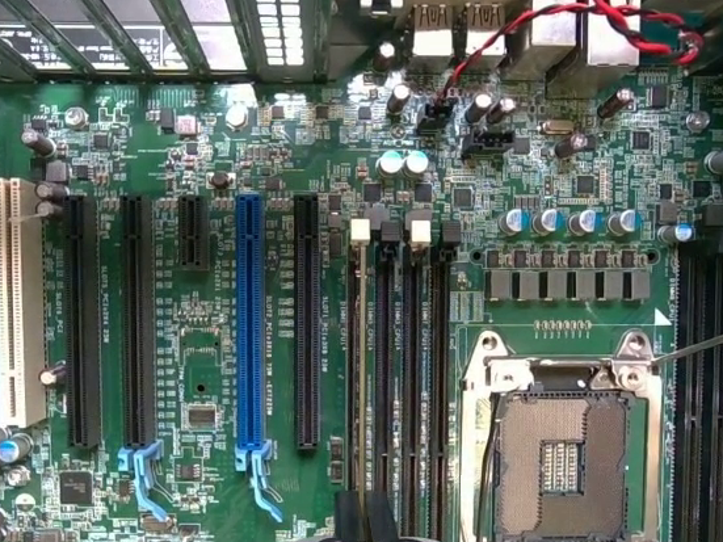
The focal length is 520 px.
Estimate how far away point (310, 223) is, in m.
0.184
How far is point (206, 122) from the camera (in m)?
0.189
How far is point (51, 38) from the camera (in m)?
0.160
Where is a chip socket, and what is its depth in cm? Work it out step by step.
Pixel: (563, 465)
Edge pixels: (495, 469), (623, 469)
Size in the image = 623 - 495 = 128 px
Actual size ≈ 5.0 cm
Depth = focal length * actual size / size in the image = 520 * 5.0 / 128 = 20.3 cm
